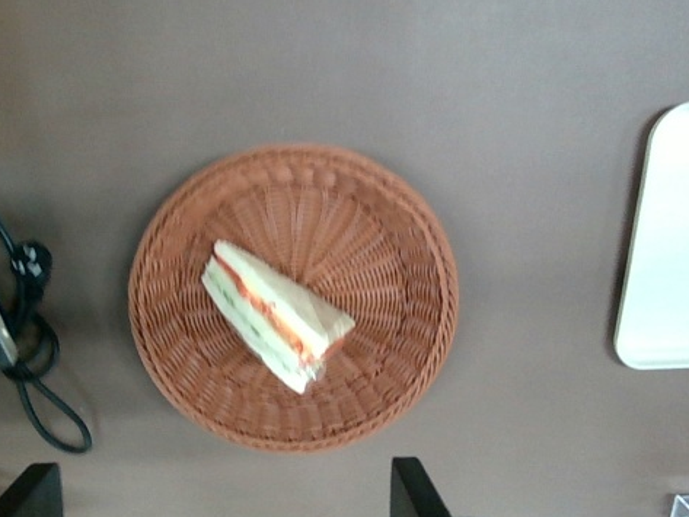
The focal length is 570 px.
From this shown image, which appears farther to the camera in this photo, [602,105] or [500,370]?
[500,370]

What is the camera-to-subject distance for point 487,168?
0.539 m

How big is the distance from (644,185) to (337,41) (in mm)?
316

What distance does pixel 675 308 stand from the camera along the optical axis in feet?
1.953

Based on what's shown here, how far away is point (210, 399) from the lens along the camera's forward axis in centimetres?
53.7

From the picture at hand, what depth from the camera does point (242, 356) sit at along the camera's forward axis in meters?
0.553

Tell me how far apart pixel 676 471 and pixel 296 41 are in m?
0.621

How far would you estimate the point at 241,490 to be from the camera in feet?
2.000

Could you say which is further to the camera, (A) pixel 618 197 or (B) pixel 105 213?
(A) pixel 618 197

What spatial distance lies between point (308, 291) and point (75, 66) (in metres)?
0.282

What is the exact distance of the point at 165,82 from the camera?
19.18 inches

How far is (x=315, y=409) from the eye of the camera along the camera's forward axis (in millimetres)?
562

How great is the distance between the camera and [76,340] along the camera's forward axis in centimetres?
54.2

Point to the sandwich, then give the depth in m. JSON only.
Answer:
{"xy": [274, 315], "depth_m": 0.457}

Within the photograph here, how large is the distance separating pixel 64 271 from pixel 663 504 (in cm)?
70.9

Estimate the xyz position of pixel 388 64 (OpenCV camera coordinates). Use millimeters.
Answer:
(37, -169, 505)

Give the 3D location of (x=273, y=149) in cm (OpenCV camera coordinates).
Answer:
(-5.9, -8.8, 46.0)

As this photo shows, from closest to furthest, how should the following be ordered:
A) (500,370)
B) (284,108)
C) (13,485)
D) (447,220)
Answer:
(13,485), (284,108), (447,220), (500,370)

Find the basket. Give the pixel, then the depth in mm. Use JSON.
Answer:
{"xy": [391, 222], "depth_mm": 512}
